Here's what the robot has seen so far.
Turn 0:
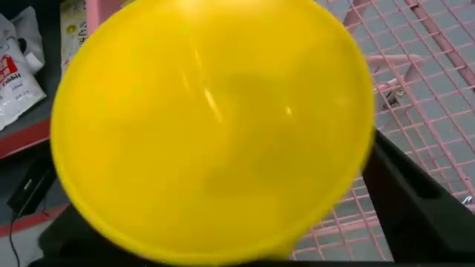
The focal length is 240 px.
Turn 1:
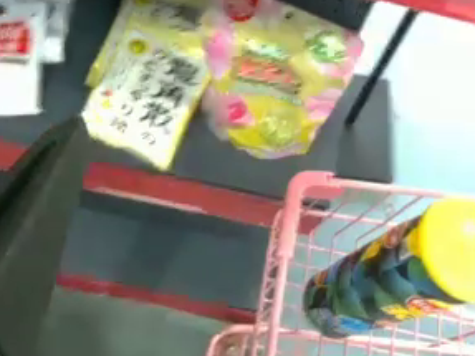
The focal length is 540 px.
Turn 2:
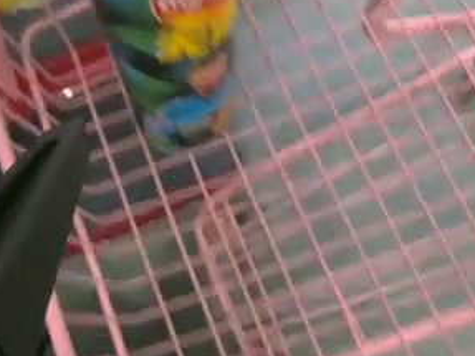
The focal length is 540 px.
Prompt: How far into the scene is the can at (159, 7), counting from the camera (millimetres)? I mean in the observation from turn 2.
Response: 201 mm

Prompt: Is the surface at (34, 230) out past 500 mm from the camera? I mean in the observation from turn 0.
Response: Yes

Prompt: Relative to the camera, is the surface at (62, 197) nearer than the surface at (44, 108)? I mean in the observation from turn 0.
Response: No

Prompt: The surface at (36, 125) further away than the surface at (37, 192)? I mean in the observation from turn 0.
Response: No

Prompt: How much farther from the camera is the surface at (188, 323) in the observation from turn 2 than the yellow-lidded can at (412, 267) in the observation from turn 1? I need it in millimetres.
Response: 562 mm

